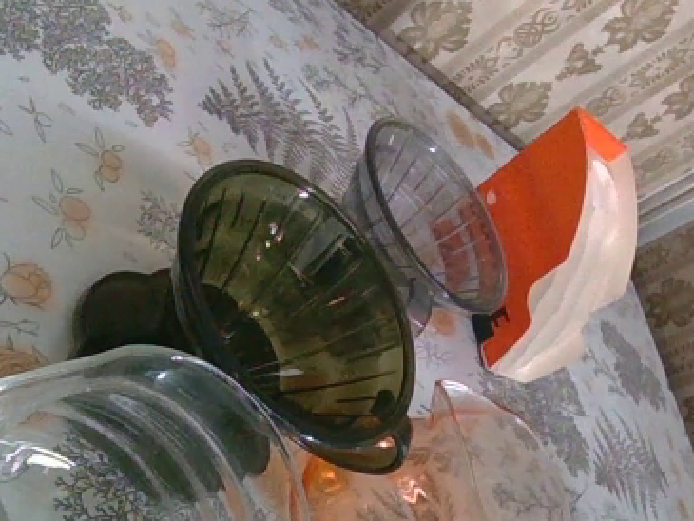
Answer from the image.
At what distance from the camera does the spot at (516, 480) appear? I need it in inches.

12.0 inches

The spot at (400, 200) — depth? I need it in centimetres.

39.1 centimetres

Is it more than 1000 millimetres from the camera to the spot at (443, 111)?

no

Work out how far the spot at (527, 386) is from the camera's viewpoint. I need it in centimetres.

53.2 centimetres

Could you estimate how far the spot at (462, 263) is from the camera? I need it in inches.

15.4 inches

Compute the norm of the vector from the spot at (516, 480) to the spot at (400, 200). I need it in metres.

0.156 metres

